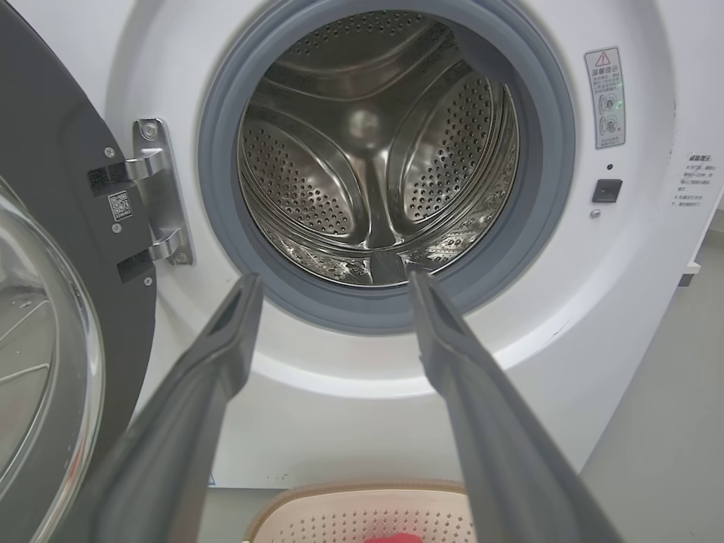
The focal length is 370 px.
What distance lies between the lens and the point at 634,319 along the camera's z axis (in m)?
0.410

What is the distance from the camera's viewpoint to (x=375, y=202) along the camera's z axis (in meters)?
0.760

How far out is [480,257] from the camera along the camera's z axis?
0.433m

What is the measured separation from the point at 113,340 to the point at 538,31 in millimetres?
418

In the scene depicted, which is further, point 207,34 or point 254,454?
point 254,454

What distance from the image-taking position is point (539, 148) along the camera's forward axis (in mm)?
341

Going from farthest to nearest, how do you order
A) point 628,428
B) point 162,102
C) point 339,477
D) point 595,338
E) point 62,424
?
point 628,428
point 339,477
point 595,338
point 162,102
point 62,424

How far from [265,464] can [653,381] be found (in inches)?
30.98

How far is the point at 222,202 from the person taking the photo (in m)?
0.347

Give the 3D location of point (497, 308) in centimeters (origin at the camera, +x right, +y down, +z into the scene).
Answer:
(14.9, 4.1, 42.3)

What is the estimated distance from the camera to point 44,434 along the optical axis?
0.762 feet

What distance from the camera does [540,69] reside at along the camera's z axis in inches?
11.75

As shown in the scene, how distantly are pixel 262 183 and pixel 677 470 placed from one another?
0.886m

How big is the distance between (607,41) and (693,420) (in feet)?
2.467

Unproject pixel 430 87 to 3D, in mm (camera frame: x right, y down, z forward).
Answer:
(119, -326, 654)

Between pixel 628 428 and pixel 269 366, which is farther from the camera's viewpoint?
pixel 628 428

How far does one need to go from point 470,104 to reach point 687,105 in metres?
0.422

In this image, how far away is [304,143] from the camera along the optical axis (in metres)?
0.688

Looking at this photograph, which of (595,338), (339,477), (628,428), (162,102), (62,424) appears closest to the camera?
(62,424)

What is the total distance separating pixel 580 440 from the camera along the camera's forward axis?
518 millimetres

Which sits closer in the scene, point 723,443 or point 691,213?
point 691,213

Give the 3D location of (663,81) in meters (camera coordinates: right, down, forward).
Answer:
(0.241, -0.152, 0.295)

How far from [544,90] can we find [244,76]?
0.807 feet
